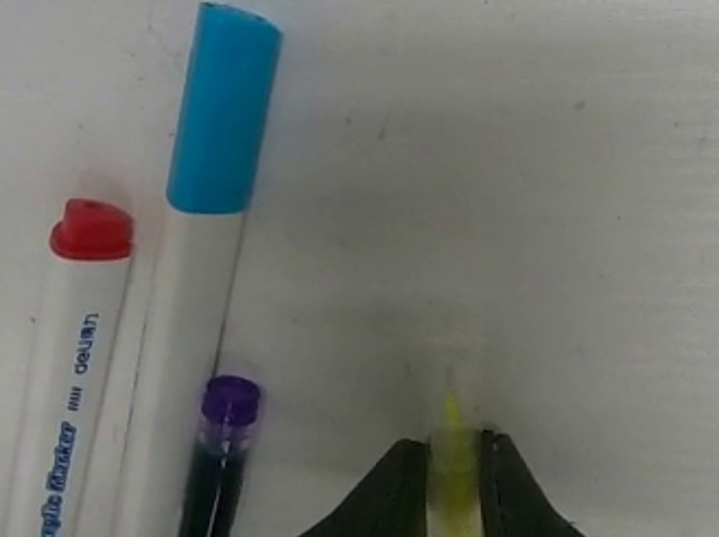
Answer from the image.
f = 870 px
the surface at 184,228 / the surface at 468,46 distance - 2 in
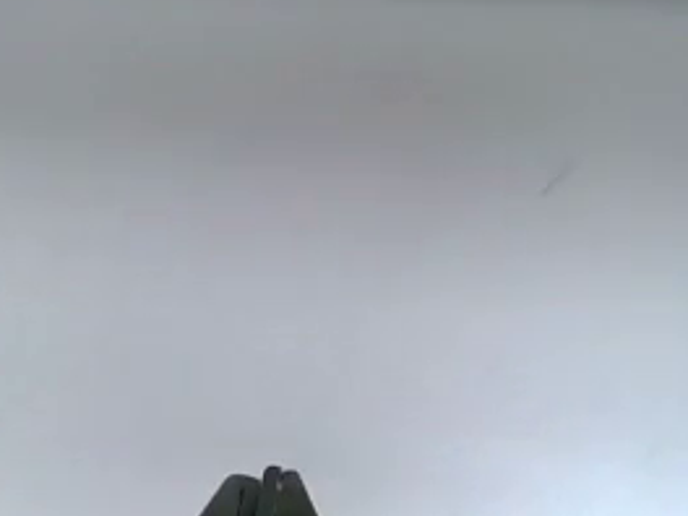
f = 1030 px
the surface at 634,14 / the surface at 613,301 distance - 5 in
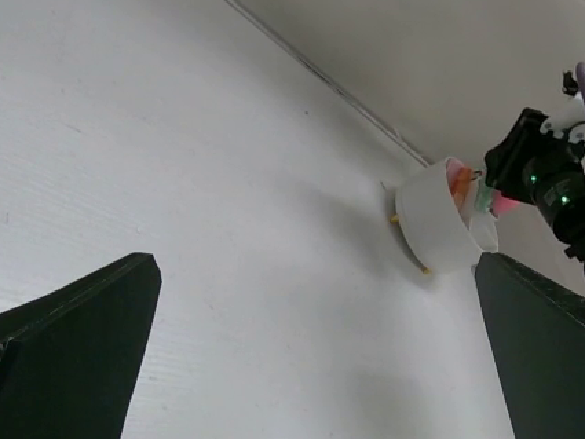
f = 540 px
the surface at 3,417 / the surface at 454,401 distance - 25 in
